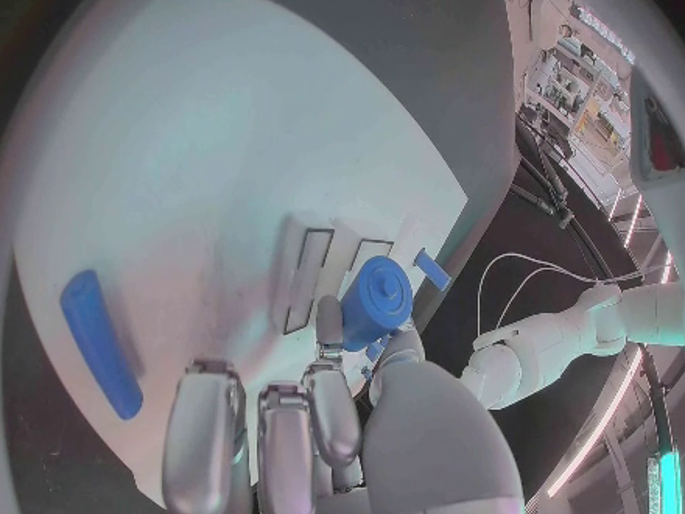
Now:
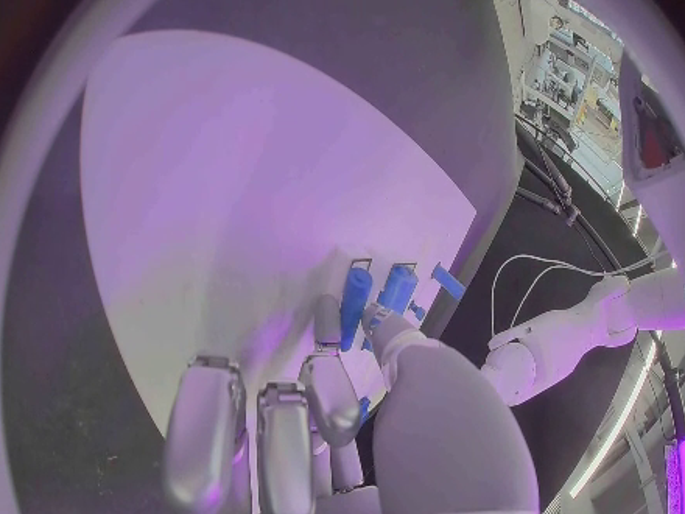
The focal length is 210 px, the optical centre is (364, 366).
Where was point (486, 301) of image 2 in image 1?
[473, 297]
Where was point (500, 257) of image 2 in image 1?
[490, 253]
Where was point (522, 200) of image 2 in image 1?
[515, 197]
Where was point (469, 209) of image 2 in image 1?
[460, 195]
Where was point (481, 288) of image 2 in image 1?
[469, 283]
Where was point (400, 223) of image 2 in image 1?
[377, 194]
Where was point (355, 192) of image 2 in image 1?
[315, 146]
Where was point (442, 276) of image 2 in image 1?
[427, 264]
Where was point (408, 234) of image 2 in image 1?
[387, 209]
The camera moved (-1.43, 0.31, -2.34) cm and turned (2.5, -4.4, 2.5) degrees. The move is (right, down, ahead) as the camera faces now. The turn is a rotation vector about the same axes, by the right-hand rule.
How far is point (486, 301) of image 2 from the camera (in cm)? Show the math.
Match in image 1: (473, 297)
Lens distortion: too large to triangulate
Depth by eye ≈ 66.5 cm
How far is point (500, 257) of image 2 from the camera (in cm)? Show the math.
Match in image 1: (490, 253)
Lens distortion: too large to triangulate
Depth by eye ≈ 58.9 cm
